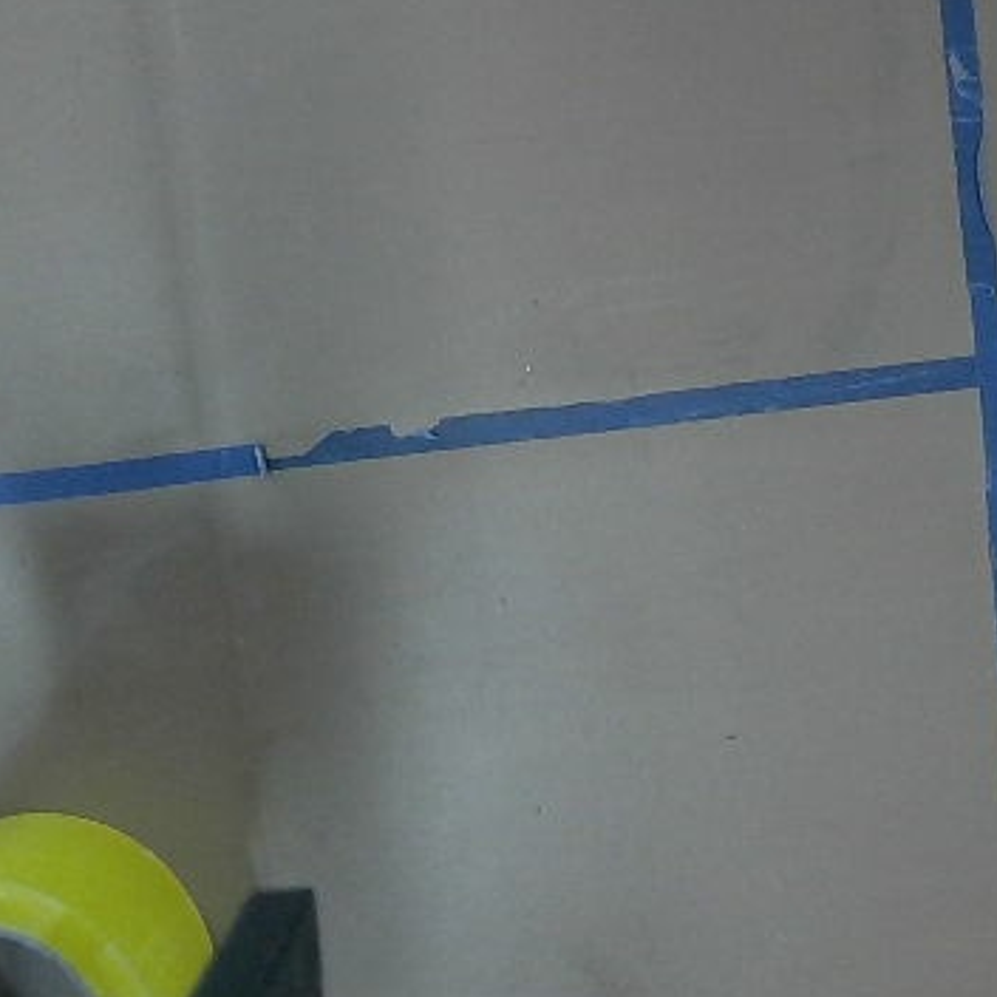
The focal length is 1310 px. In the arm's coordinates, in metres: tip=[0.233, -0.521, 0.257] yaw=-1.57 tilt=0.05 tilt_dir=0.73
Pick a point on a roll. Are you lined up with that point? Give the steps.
Roll: at (92, 933)
Spot straight below the gripper: (679, 575)
Offset right in the picture ≈ -0.176 m
Offset up in the picture ≈ -0.098 m
Picture right, in the arm's axes = (cos(yaw), sin(yaw)) = (cos(-1.57), sin(-1.57)) = (0.001, -1.000)
Picture up, in the arm's axes = (-sin(yaw), cos(yaw)) = (1.000, 0.001)
Move = offset right * picture right + offset up * picture up = -0.176 * (0.001, -1.000) + (-0.098) * (1.000, 0.001) = (-0.098, 0.176) m
Goal = tip + move = (0.233, -0.521) + (-0.098, 0.176) = (0.135, -0.345) m
Distance to move = sqrt((-0.098)^2 + 0.176^2) = 0.201 m
Lined up (within 0.02 m)? 0.201 >= 0.02, so no
